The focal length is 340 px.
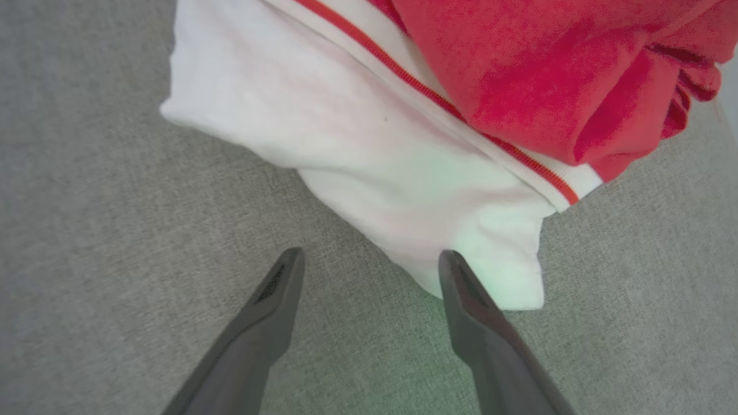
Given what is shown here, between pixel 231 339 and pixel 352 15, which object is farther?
pixel 352 15

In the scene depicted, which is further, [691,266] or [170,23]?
[691,266]

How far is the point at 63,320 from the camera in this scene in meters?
0.102

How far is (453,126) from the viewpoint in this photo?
0.379ft

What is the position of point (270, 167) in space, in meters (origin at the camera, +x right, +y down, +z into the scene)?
(-0.034, -0.014, 0.116)

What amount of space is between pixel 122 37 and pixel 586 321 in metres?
0.206

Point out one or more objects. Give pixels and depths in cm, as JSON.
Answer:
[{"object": "white sleeve", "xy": [354, 159], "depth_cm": 10.1}]

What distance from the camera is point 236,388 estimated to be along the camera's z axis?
2.72 inches

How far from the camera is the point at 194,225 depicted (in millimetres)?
111

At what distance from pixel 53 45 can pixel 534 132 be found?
0.499 feet

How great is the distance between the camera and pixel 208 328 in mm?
111

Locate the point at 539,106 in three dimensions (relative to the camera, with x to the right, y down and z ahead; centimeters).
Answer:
(4.7, -2.8, 9.3)

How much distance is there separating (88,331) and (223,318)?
0.040 meters

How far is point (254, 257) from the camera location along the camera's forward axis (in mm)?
114

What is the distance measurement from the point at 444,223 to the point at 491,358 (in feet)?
0.151

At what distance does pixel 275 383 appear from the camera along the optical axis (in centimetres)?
11.4

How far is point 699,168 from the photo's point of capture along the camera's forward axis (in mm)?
181
